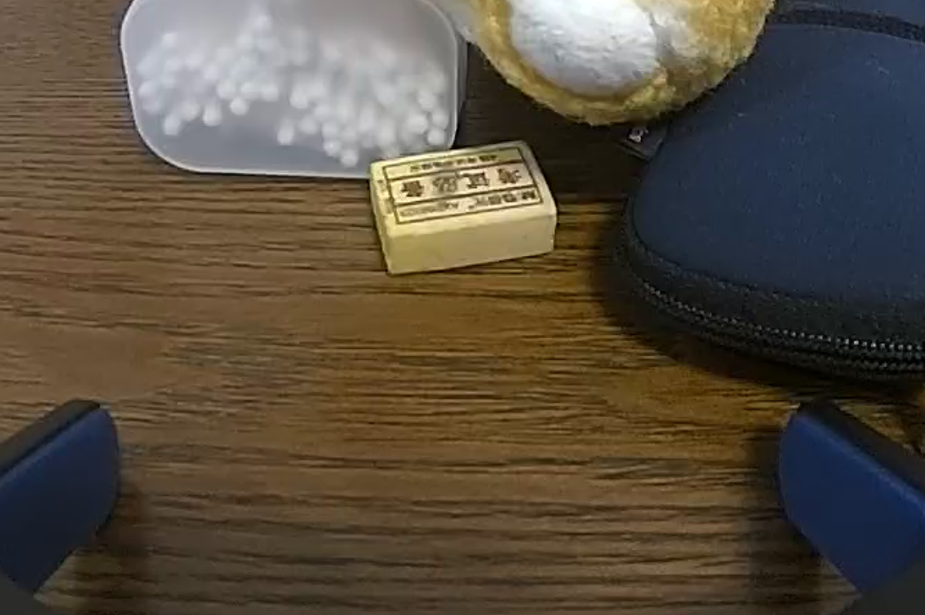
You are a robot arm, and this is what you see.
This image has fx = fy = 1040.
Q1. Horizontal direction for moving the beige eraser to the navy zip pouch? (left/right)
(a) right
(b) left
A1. (a) right

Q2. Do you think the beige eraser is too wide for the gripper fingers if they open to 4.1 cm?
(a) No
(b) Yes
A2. (a) No

